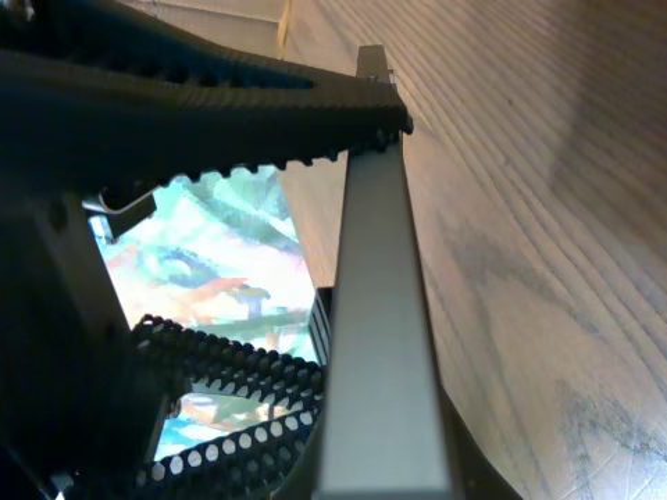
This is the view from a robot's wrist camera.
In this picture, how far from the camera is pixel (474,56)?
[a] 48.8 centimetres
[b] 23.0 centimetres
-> b
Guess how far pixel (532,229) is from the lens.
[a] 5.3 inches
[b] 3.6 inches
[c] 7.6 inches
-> c
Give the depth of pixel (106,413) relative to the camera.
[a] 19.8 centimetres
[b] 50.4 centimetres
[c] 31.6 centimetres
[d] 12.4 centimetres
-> d
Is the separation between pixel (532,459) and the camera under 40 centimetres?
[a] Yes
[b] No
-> a
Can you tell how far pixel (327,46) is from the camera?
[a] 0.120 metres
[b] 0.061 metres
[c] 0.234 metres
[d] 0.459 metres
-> d
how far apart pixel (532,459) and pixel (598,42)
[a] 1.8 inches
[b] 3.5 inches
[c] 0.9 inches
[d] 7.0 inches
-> d
